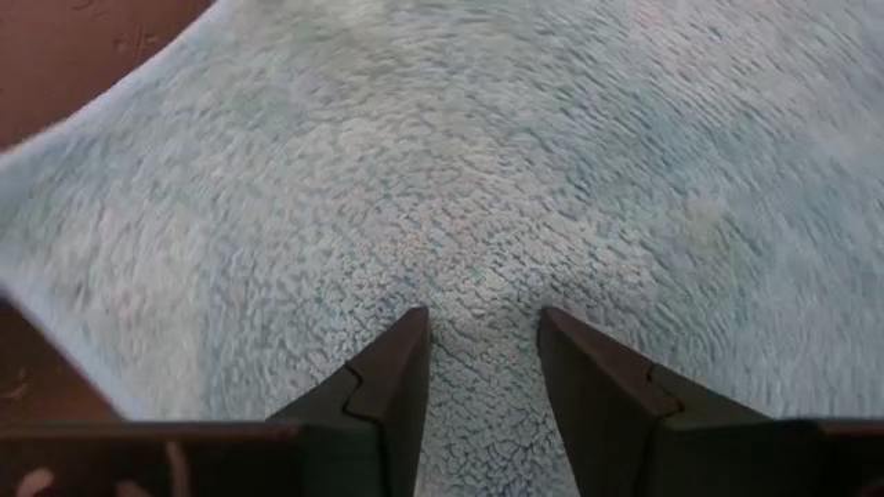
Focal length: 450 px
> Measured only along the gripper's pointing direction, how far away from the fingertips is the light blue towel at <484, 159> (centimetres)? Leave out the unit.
2.1
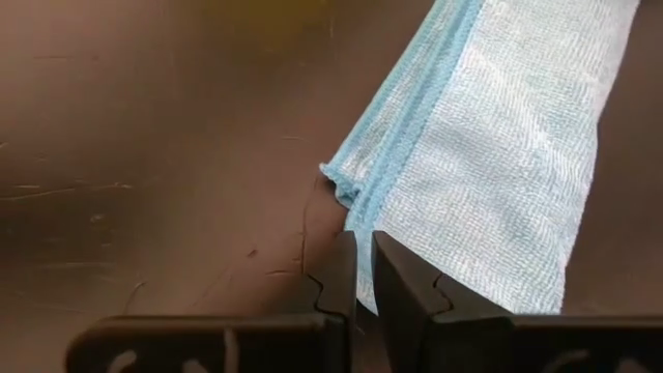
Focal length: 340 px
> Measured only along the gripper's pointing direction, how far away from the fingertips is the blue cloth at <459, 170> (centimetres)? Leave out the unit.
5.6
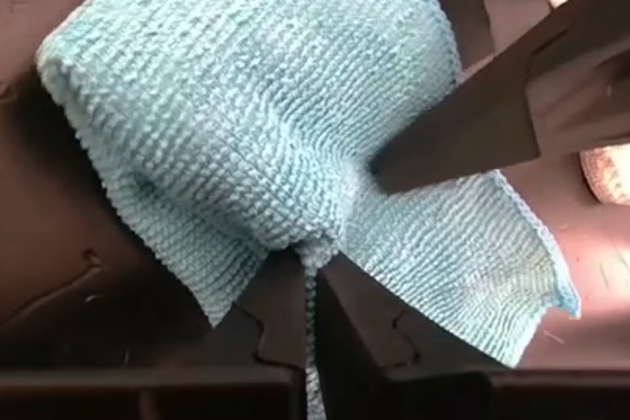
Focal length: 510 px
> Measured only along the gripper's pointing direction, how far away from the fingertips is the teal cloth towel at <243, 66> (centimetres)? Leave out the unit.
0.7
